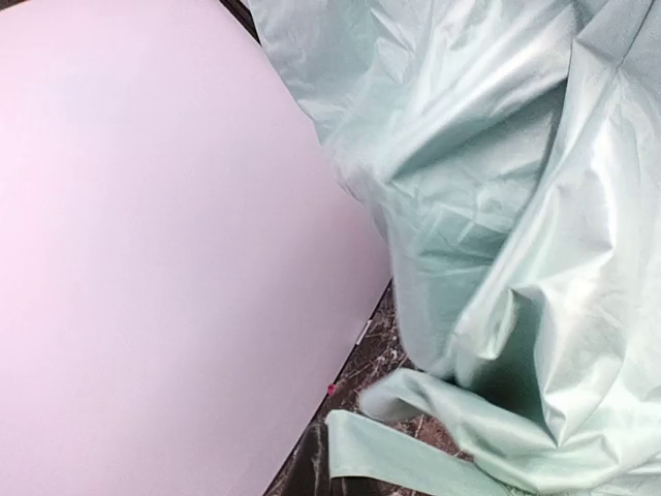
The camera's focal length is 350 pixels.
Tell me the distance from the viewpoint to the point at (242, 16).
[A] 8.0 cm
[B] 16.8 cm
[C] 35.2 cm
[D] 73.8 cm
D
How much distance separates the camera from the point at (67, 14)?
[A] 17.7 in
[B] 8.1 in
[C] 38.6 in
A
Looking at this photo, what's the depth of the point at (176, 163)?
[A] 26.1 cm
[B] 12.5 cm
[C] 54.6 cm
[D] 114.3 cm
C
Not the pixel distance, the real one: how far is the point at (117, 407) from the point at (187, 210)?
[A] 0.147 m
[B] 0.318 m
B
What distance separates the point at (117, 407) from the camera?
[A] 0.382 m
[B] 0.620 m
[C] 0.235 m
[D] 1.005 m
A
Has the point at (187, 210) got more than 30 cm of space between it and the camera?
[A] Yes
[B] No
A
